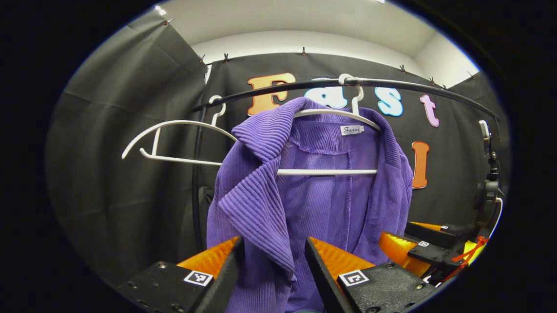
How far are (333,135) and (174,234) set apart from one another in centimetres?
77.3

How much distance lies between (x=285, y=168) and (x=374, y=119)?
0.606ft

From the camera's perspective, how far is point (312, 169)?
8.07 inches

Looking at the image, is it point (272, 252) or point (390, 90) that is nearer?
point (272, 252)

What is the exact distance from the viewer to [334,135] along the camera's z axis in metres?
0.214

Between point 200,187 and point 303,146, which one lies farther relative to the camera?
point 200,187

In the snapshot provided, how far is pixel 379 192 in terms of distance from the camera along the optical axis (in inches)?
8.69

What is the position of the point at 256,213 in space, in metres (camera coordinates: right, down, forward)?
(-0.018, 0.051, 0.115)

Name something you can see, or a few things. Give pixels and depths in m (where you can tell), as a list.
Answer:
- black rail [404, 84]
- purple jacket [306, 192]: 0.206 m
- white hanger [328, 172]

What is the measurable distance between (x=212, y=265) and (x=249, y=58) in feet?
4.008

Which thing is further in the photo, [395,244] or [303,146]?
[303,146]

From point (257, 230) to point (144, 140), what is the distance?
610 mm

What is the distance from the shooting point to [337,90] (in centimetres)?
75.7

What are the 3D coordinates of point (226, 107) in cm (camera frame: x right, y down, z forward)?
(-32.2, -35.2, 90.1)

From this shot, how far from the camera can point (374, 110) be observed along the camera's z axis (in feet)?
2.281

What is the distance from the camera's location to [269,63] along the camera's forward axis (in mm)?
867

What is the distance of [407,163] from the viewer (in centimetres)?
22.9

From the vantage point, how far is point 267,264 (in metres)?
0.130
